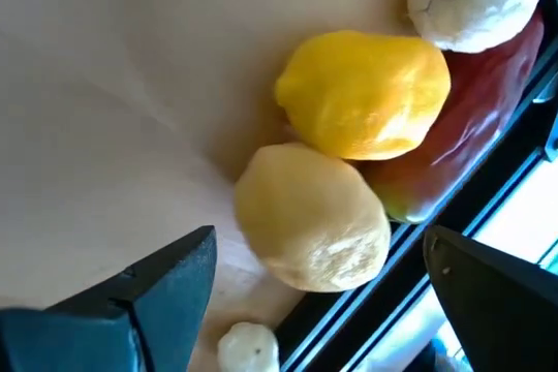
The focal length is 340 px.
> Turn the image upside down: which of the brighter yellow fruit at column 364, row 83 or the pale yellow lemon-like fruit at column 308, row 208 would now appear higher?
the pale yellow lemon-like fruit
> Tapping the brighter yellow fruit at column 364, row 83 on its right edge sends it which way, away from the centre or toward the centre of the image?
toward the centre
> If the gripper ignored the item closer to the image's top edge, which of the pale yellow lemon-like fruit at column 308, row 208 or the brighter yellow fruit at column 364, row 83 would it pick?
the pale yellow lemon-like fruit
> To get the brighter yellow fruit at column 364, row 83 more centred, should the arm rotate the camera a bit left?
no
